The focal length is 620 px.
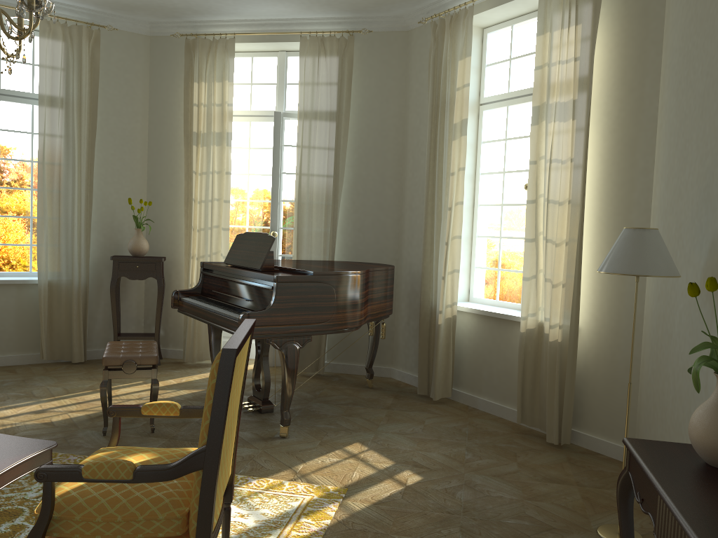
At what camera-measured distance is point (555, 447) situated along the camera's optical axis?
444cm

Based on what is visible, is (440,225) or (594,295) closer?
(594,295)

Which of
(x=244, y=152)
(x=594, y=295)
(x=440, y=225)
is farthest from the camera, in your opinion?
(x=244, y=152)

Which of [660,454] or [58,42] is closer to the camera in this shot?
[660,454]

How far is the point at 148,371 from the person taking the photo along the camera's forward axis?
4331 millimetres

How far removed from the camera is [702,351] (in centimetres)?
300

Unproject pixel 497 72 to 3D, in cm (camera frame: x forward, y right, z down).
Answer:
(561, 125, -177)

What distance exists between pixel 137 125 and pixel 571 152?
4591 millimetres

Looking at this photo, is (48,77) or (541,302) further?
(48,77)

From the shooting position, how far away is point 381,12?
19.7ft

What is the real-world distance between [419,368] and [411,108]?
2.54 m

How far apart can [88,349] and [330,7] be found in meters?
4.29

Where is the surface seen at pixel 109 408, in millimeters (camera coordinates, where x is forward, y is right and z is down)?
(2595, -1043, 584)

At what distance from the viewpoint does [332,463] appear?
3949 mm

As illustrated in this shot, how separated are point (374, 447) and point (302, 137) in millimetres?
3247

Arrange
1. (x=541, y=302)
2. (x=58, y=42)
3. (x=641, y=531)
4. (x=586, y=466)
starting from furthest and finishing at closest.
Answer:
1. (x=58, y=42)
2. (x=541, y=302)
3. (x=586, y=466)
4. (x=641, y=531)

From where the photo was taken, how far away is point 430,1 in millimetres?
5674

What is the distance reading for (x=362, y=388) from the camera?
5.88 m

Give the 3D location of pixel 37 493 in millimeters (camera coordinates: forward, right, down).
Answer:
(3314, -1713, 1198)

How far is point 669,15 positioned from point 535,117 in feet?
3.52

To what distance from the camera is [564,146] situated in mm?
4377

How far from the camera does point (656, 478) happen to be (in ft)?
6.10

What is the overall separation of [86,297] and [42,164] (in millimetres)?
1388
